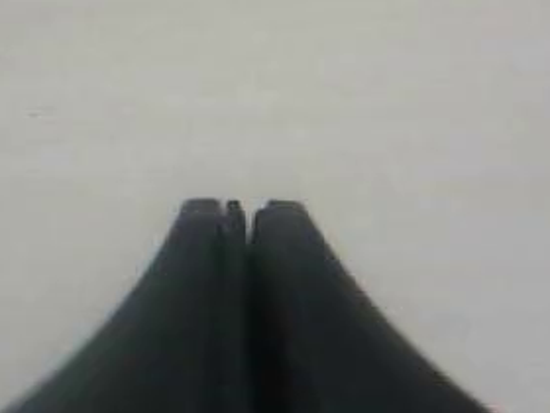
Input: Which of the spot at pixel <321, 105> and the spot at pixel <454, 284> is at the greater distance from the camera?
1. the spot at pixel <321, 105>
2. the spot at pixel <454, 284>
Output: 1.
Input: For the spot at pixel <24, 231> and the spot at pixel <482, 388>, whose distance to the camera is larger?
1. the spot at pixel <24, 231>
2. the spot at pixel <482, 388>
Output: 1.
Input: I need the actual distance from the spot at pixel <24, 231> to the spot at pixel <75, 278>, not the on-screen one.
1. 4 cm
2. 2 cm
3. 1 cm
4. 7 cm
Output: 1.
